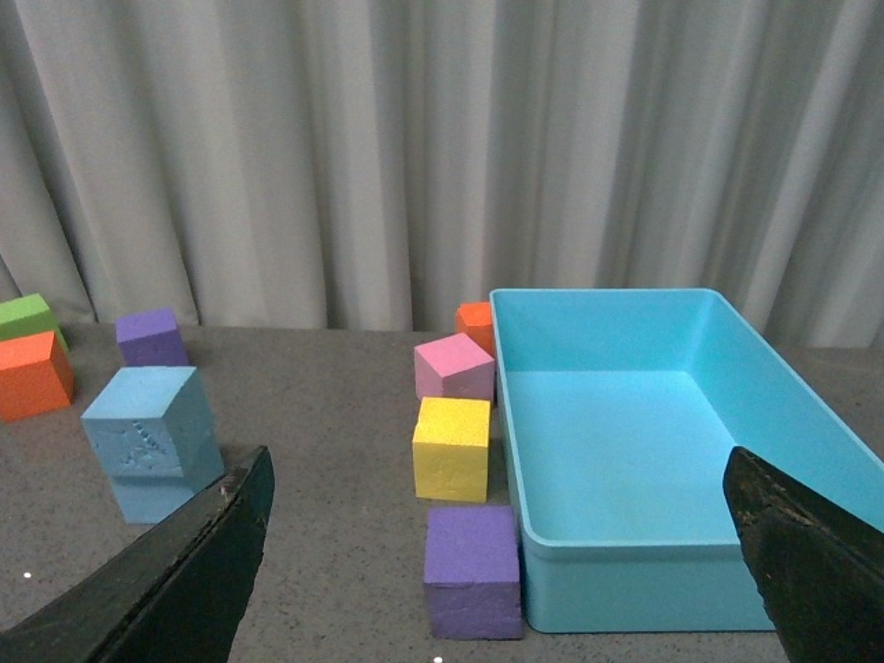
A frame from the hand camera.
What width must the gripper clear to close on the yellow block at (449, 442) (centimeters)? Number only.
5.9
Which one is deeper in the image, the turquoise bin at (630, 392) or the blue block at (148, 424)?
turquoise bin
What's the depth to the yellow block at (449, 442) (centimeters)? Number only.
42.9
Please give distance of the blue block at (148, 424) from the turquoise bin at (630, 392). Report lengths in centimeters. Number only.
45.8
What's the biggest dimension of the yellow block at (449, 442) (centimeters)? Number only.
8.4
